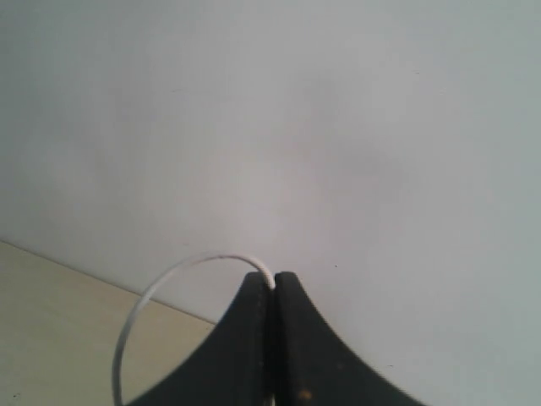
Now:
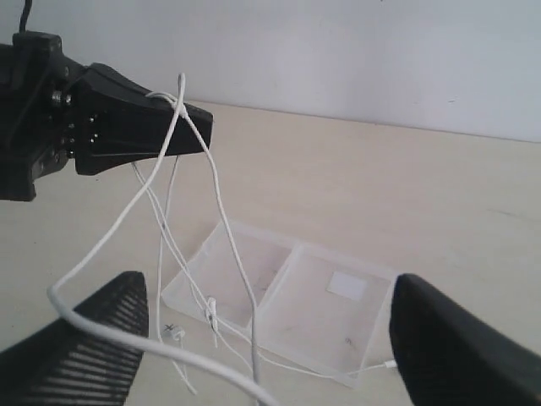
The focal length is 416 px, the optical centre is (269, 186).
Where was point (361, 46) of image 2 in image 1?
[315, 296]
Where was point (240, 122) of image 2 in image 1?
[188, 334]
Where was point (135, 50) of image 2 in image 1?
[98, 237]
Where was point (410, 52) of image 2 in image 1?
[359, 314]
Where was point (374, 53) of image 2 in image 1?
[327, 305]
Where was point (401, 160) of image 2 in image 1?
out of view
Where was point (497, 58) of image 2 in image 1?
[436, 341]
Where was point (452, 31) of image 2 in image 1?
[398, 309]
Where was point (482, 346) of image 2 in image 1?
on the gripper
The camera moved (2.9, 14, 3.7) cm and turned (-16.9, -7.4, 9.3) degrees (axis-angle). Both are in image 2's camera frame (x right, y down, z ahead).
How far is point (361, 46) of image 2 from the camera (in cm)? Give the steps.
In image 1: (315, 296)
Lens distortion: small
Corrected for the turn = (315, 296) rotated by (16.9, 7.4, -9.3) degrees = (376, 159)
Shift in y = 159 - 46 = 113 px
Pixels from centre = 159 - 186 = -27 px
Depth = (focal length · move down - pixels from centre · move ahead) / shift = (416 · 14 - (-27) · 3.7) / 113 = (5824 - (-99.9)) / 113 = 5923.9 / 113 = 52.4 cm
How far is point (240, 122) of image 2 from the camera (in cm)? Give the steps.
In image 1: (188, 334)
Lens distortion: small
Corrected for the turn = (188, 334) rotated by (16.9, 7.4, -9.3) degrees = (259, 211)
Shift in y = 211 - 122 = 89 px
Pixels from centre = 211 - 186 = 25 px
Depth = (focal length · move down - pixels from centre · move ahead) / shift = (416 · 14 - 25 · 3.7) / 89 = (5824 - 92.5) / 89 = 5731.5 / 89 = 64.4 cm
